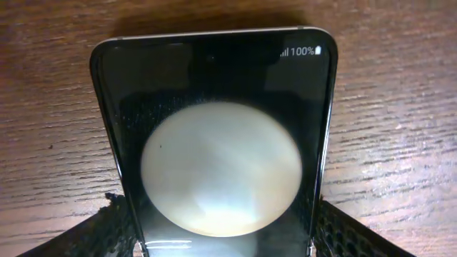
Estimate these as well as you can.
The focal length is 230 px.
gripper-frame offset to the phone?
Answer: Left by 0.4 centimetres, up by 3.5 centimetres, back by 0.6 centimetres.
